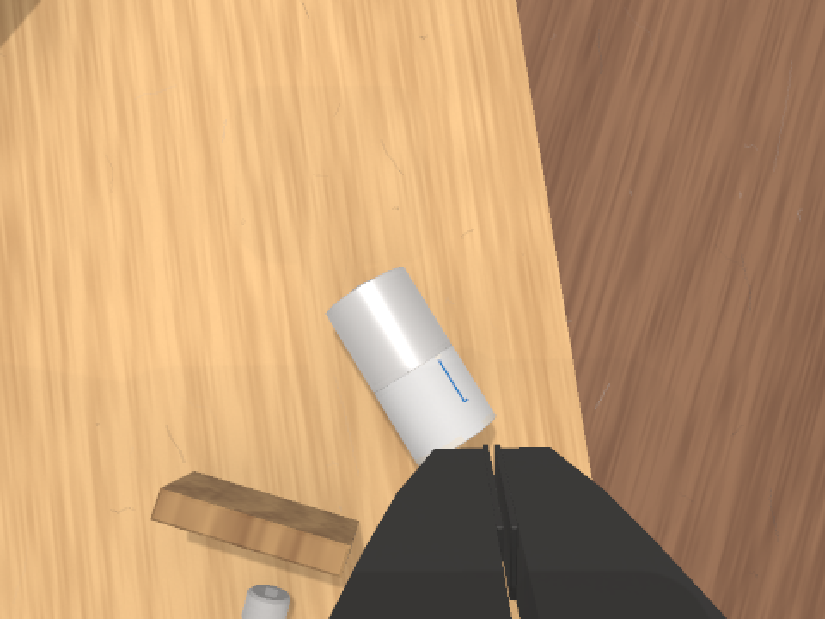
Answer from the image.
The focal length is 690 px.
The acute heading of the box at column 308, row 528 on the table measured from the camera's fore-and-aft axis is 72°.
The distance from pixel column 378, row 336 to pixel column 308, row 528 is 5.4cm.
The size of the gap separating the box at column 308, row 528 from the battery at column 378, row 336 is 2.5cm.
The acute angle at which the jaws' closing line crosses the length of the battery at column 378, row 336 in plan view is 59°.
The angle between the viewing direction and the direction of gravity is 4°.
